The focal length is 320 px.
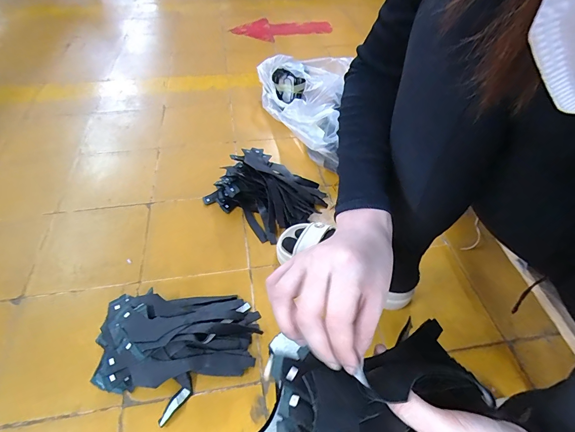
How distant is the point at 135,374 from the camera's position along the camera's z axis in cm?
44.0

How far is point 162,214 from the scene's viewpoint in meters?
0.671

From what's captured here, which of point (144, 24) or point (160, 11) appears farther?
point (160, 11)

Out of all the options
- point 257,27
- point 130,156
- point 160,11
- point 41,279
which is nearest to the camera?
point 41,279

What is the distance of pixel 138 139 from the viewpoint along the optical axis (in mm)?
831

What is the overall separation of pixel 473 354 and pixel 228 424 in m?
0.390

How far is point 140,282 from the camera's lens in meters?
0.570

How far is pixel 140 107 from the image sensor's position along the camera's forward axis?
3.045ft

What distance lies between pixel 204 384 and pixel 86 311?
244 mm

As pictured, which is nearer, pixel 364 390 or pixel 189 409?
pixel 364 390

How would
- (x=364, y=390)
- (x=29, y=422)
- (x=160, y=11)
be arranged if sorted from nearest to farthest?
1. (x=364, y=390)
2. (x=29, y=422)
3. (x=160, y=11)

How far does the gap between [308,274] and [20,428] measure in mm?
479

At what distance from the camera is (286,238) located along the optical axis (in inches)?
22.99

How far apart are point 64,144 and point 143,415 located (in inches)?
28.52

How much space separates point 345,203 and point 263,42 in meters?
1.223

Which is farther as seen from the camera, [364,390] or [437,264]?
[437,264]

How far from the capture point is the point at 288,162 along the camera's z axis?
34.35 inches

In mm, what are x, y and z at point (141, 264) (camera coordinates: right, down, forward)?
(-274, 92, 595)

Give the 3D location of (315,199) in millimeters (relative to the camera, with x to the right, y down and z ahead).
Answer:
(59, -35, 689)

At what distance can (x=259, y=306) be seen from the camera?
0.545 meters

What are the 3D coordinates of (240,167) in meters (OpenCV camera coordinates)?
(-0.100, -0.102, 0.674)

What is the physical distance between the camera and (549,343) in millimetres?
534

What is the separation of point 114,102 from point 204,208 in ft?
1.711
